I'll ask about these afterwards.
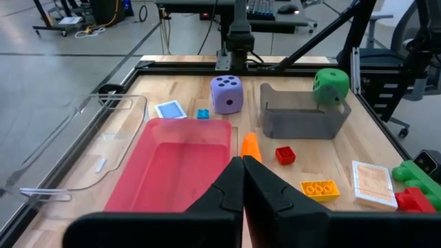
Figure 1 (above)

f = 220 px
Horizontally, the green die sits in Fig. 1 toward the right.
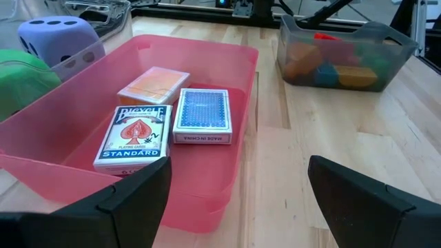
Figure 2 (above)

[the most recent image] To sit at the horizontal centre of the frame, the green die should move right.
